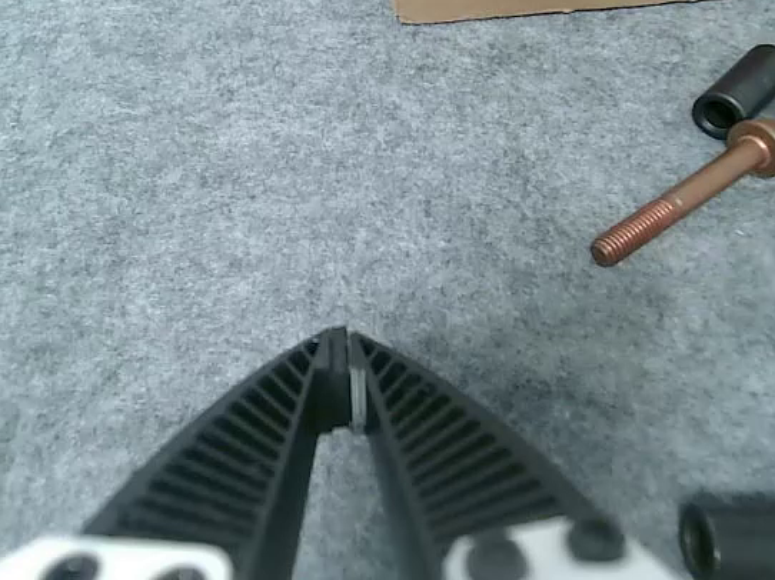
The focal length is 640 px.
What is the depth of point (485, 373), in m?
0.18
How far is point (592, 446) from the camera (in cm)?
17.1
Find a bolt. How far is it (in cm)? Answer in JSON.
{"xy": [688, 196], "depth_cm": 20.0}
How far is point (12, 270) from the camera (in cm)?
19.6
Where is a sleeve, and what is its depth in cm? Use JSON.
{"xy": [744, 90], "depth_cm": 21.2}
